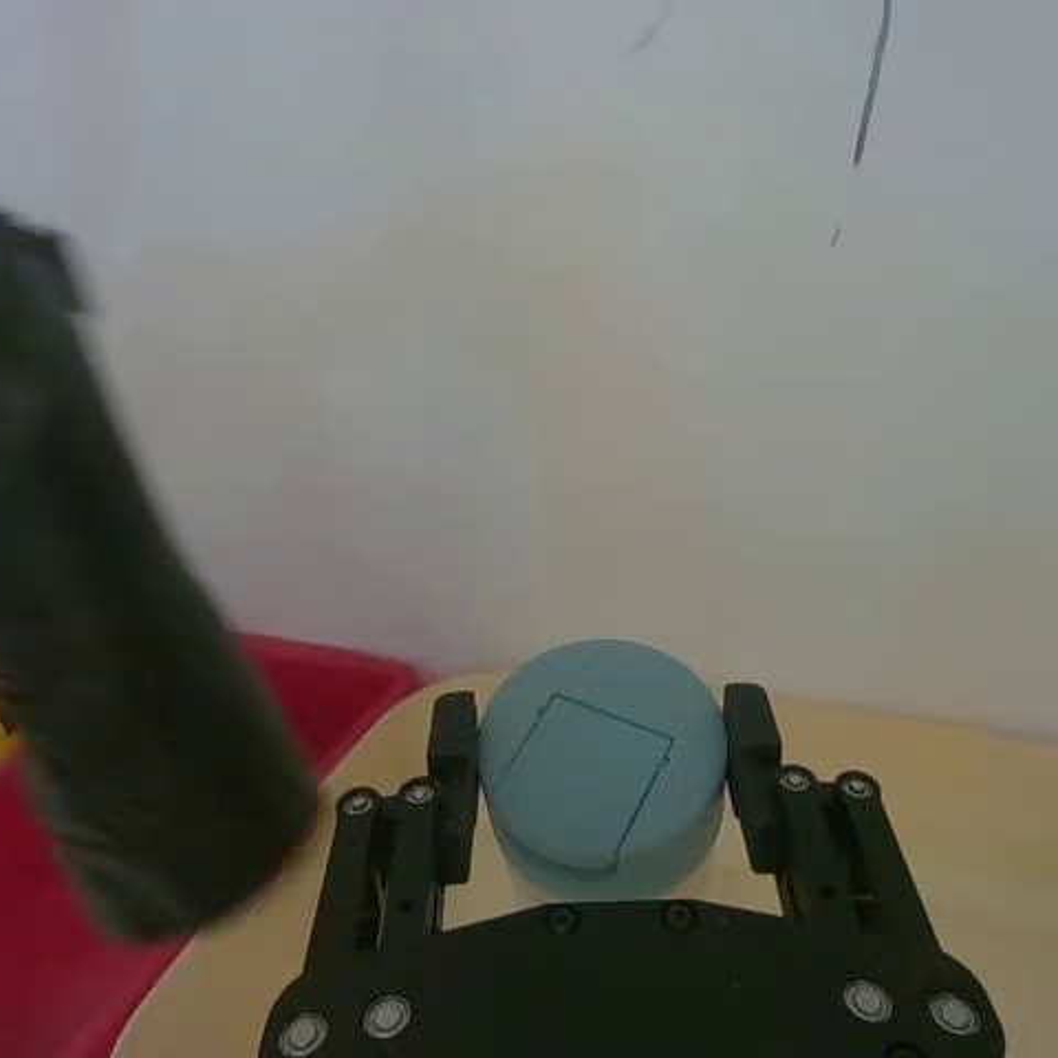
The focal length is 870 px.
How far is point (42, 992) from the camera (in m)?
0.393
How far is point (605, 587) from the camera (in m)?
0.407
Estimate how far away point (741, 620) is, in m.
0.383
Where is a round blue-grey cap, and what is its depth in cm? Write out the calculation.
Pixel: (598, 781)
Opposite edges: (481, 769), (726, 769)
Size in the image = 726 − 481 = 245 px
Physical size ≈ 4.5 cm
Depth = focal length × physical size ÷ size in the image = 870 × 4.5 ÷ 245 = 16.0 cm
